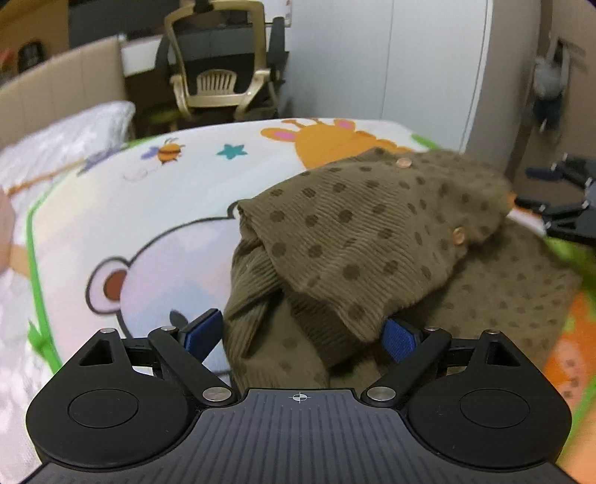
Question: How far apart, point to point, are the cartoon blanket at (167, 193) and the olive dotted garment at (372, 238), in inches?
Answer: About 10.3 inches

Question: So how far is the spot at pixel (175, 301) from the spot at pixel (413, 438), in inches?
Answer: About 7.7 inches

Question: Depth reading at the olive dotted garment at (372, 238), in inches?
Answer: About 6.4 inches

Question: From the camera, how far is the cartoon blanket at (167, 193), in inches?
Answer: About 12.3 inches

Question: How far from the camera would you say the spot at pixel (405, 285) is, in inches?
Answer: About 6.0 inches

